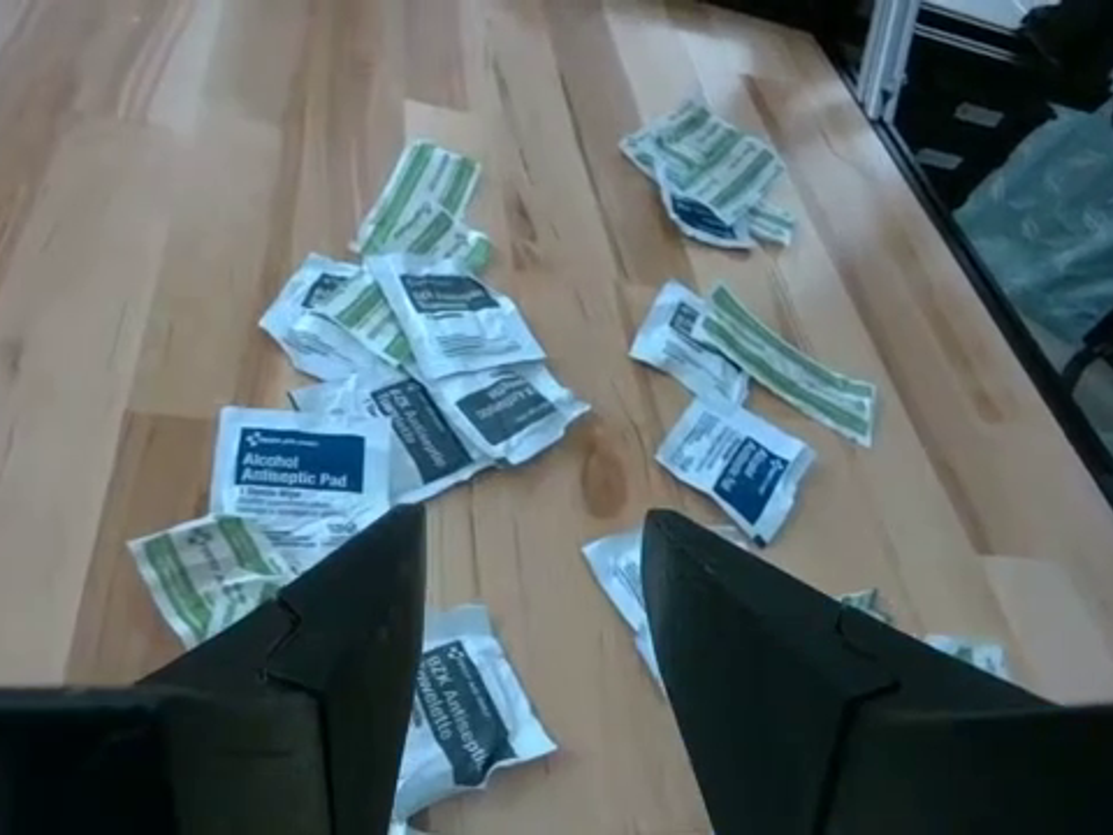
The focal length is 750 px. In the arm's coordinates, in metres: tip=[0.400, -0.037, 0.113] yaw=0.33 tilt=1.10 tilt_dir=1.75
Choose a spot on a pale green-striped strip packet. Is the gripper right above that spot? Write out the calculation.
Pale green-striped strip packet: at (824, 393)
Going straight down, the gripper lands at: (401, 776)
Offset right in the image ≈ 0.168 m
Offset up in the image ≈ 0.161 m
Image right, in the arm's axes = (cos(yaw), sin(yaw)) = (cos(0.33), sin(0.33)) = (0.946, 0.324)
Image up, in the arm's axes = (-sin(yaw), cos(yaw)) = (-0.324, 0.946)
Move = offset right × image right + offset up × image up = 0.168 × (0.946, 0.324) + 0.161 × (-0.324, 0.946) = (0.107, 0.207) m
New position = tip + move = (0.400, -0.037) + (0.107, 0.207) = (0.507, 0.170) m
Distance to move = √(0.107² + 0.207²) = 0.233 m
Lined up (within 0.02 m)? 0.233 ≥ 0.02, so no
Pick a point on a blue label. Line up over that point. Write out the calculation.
Blue label: at (288, 460)
Going straight down, the gripper lands at: (401, 776)
Offset right in the image ≈ -0.041 m
Offset up in the image ≈ 0.083 m
Image right, in the arm's axes = (cos(yaw), sin(yaw)) = (cos(0.33), sin(0.33)) = (0.946, 0.324)
Image up, in the arm's axes = (-sin(yaw), cos(yaw)) = (-0.324, 0.946)
Move = offset right × image right + offset up × image up = -0.041 × (0.946, 0.324) + 0.083 × (-0.324, 0.946) = (-0.066, 0.065) m
New position = tip + move = (0.400, -0.037) + (-0.066, 0.065) = (0.334, 0.028) m
Distance to move = √((-0.066)² + 0.065²) = 0.093 m
Already lined up (within 0.02 m)? 0.093 ≥ 0.02, so no
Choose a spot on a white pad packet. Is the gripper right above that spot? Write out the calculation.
White pad packet: at (736, 460)
Going straight down, the gripper lands at: (401, 776)
Offset right in the image ≈ 0.117 m
Offset up in the image ≈ 0.115 m
Image right, in the arm's axes = (cos(yaw), sin(yaw)) = (cos(0.33), sin(0.33)) = (0.946, 0.324)
Image up, in the arm's axes = (-sin(yaw), cos(yaw)) = (-0.324, 0.946)
Move = offset right × image right + offset up × image up = 0.117 × (0.946, 0.324) + 0.115 × (-0.324, 0.946) = (0.073, 0.147) m
New position = tip + move = (0.400, -0.037) + (0.073, 0.147) = (0.473, 0.110) m
Distance to move = √(0.073² + 0.147²) = 0.164 m
Lined up (within 0.02 m)? 0.164 ≥ 0.02, so no
